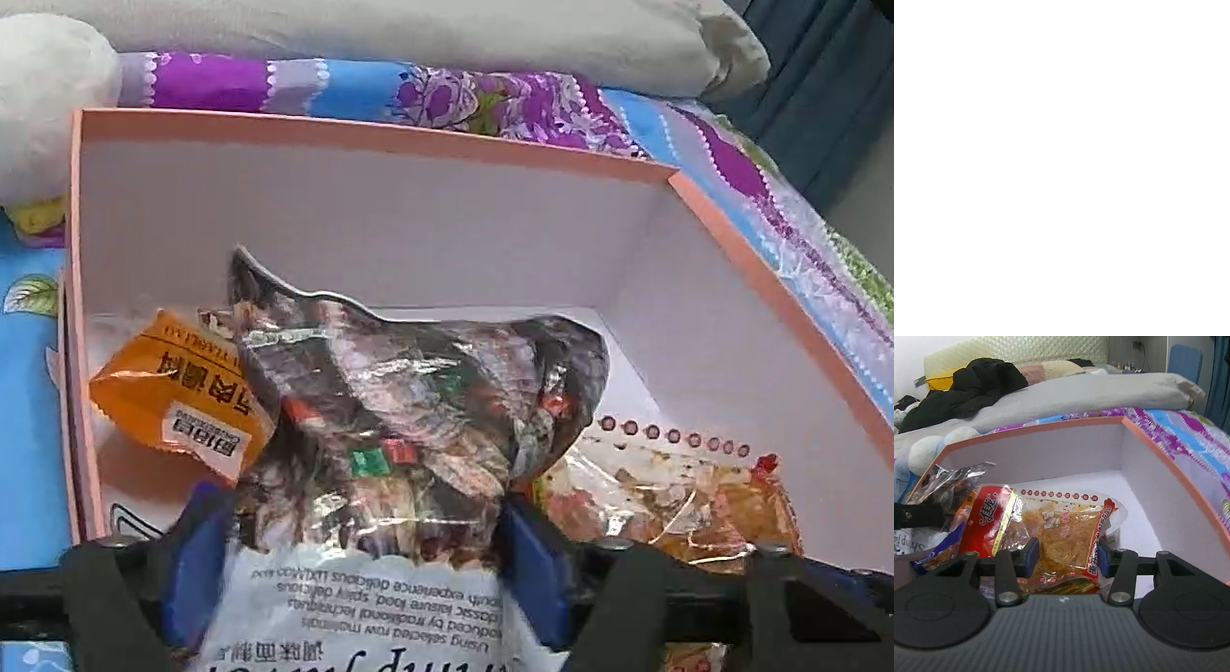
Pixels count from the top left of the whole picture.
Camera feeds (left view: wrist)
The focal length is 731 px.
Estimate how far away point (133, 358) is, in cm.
26.8
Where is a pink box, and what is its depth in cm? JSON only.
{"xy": [373, 135], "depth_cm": 30.6}
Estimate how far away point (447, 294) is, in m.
0.40
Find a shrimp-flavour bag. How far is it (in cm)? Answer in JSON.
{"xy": [401, 449], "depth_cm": 14.3}
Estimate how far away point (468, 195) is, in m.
0.35
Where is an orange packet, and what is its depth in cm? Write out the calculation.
Position in the image: (179, 400)
Opposite edges: (155, 448), (218, 339)
Span in pixels = sqrt((218 - 155)^2 + (448 - 339)^2) = 126 px
Physical span ≈ 5.0 cm
Depth = focal length * physical span / span in pixels = 731 * 5.0 / 126 = 29.0 cm
